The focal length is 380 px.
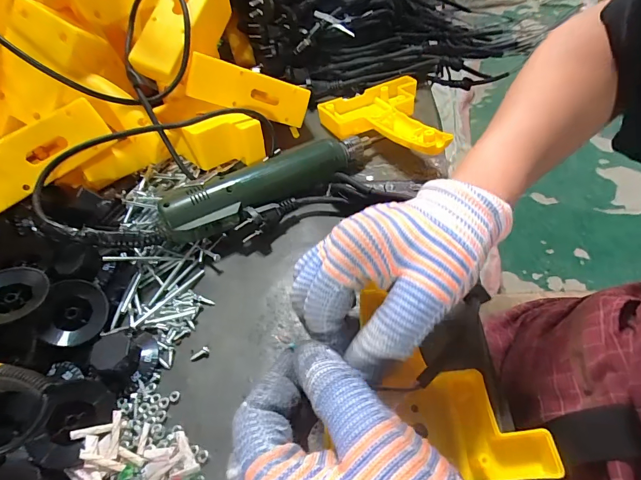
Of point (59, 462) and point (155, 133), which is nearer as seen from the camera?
point (59, 462)

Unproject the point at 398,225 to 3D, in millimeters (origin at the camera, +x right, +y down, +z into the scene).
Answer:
(39, -7, 188)

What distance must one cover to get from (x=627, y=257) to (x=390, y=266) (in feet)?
4.42

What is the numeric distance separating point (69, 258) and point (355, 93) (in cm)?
37.3

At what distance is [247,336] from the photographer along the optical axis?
0.29 metres

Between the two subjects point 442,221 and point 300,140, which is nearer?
point 442,221

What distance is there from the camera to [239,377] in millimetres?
268

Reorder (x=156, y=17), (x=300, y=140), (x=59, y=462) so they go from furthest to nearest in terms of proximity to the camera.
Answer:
(x=300, y=140), (x=156, y=17), (x=59, y=462)

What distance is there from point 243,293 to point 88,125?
0.19 m

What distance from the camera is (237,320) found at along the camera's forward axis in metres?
0.30

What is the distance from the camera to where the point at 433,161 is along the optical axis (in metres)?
0.40

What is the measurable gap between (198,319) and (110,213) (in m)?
0.14

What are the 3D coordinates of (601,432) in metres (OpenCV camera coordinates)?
(0.187, 0.129, 0.251)

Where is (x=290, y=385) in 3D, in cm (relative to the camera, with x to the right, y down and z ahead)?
(-1.4, 6.6, 17.1)

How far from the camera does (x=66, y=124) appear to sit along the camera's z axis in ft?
1.00

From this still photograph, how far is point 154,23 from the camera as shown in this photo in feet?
1.19

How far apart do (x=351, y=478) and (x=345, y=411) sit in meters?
0.02

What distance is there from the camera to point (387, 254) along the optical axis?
18.4 cm

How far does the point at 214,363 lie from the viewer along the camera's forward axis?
0.910ft

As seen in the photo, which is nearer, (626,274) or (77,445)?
(77,445)

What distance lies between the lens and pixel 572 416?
26.4 centimetres

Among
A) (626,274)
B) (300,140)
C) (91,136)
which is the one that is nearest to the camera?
(91,136)

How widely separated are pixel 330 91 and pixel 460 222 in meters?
0.35
